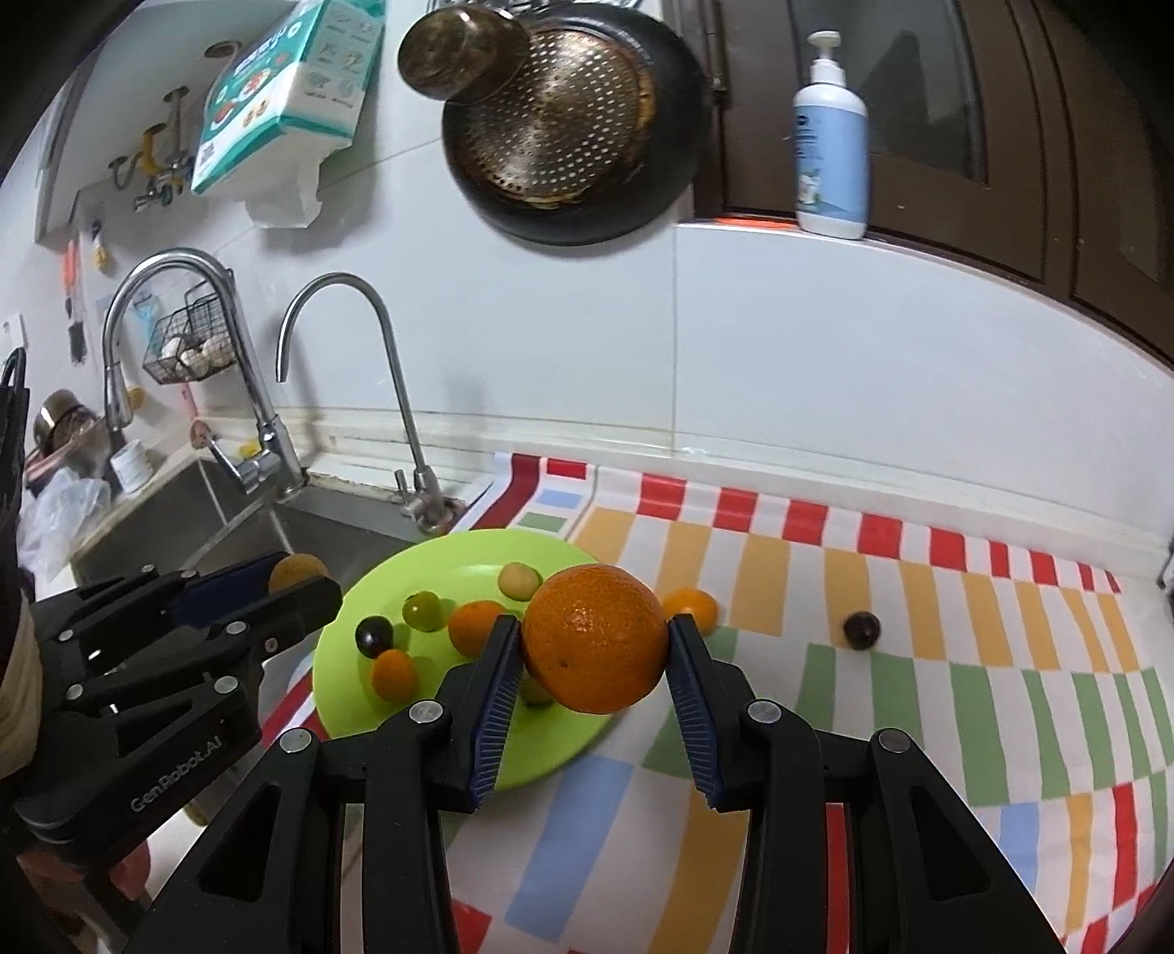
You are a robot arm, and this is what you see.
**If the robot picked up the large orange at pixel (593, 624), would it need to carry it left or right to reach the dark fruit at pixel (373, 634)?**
left

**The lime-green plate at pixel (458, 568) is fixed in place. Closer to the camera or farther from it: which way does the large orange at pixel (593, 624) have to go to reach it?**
farther

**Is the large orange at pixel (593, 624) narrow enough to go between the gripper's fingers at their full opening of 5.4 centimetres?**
Yes

